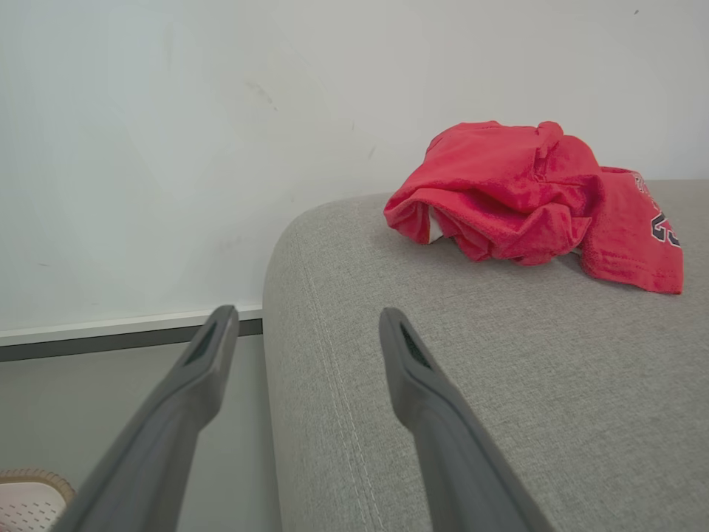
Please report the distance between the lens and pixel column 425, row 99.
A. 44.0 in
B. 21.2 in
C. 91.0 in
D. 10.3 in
B. 21.2 in
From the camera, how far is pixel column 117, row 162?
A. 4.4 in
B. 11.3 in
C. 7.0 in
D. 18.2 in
D. 18.2 in
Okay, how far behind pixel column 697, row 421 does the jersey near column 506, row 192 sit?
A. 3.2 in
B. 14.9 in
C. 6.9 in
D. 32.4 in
A. 3.2 in
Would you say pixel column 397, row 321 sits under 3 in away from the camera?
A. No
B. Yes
A. No
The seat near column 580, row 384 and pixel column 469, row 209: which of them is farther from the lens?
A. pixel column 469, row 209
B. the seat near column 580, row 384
A. pixel column 469, row 209
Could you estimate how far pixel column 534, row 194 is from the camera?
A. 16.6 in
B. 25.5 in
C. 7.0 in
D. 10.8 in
D. 10.8 in
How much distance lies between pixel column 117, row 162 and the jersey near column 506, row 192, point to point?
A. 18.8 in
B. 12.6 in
A. 18.8 in
